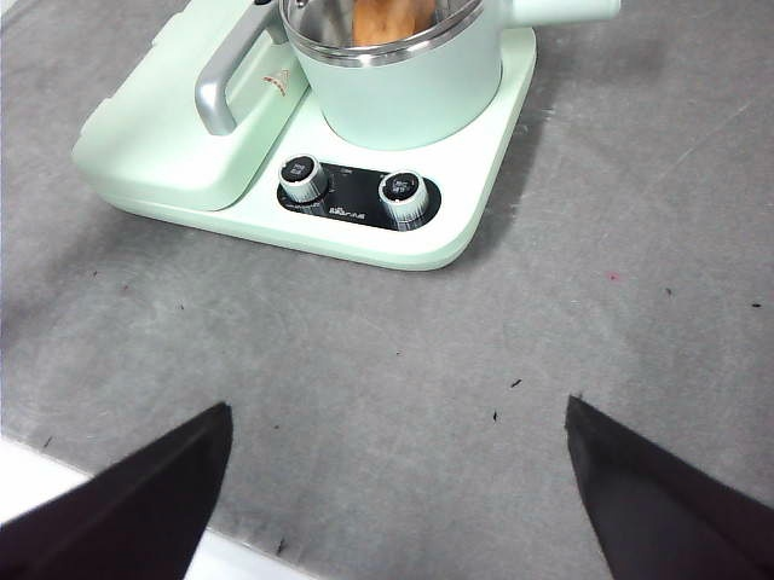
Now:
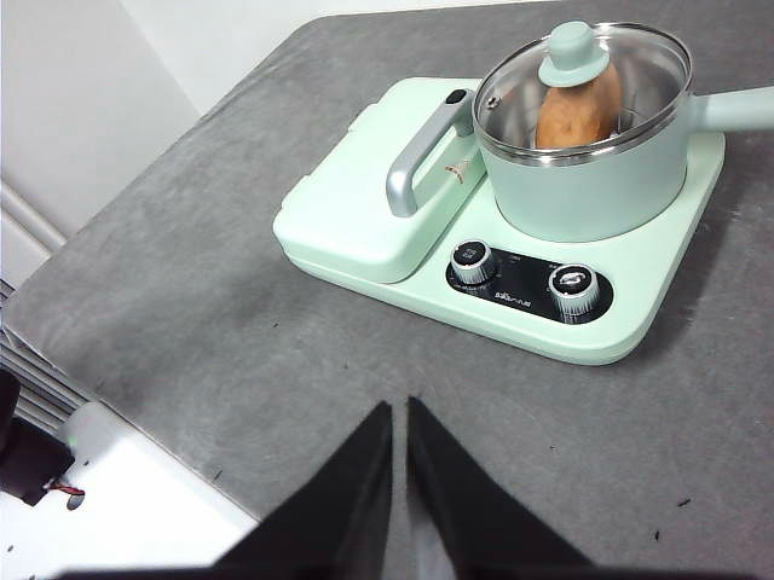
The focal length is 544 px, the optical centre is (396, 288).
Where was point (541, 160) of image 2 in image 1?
[358, 59]
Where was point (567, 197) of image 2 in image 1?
[389, 101]
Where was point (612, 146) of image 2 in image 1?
[427, 41]
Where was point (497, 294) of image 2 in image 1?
[331, 209]
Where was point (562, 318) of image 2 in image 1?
[396, 226]
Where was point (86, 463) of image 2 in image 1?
out of view
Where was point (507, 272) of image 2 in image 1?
[339, 186]
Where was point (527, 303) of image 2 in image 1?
[362, 216]
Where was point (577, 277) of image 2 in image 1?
[406, 183]
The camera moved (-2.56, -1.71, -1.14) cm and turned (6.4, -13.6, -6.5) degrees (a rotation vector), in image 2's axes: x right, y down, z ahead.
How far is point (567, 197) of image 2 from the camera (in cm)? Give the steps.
In image 1: (389, 101)
Lens distortion: small
Without the rotation = (389, 101) rotated by (-6.4, 13.6, 6.5) degrees = (536, 170)
Parallax in x = 536 - 567 = -31 px
Pixels from centre = 536 - 396 = 140 px
Depth = (focal length * move right - pixels from centre * move ahead) / parallax = (544 * (-2.56) - 140 * (-1.14)) / (-31) = (-1392.64 - (-159.6)) / (-31) = -1233.04 / (-31) = 39.8 cm
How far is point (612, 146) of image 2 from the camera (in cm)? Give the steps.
In image 1: (427, 41)
Lens distortion: small
Without the rotation = (427, 41) rotated by (-6.4, 13.6, 6.5) degrees = (582, 114)
Parallax in y = 114 - 146 = -32 px
Pixels from centre = 114 - 288 = -174 px
Depth = (focal length * move down - pixels from centre * move ahead) / parallax = (544 * (-1.71) - (-174) * (-1.14)) / (-32) = (-930.24 - 198.36) / (-32) = -1128.6 / (-32) = 35.3 cm
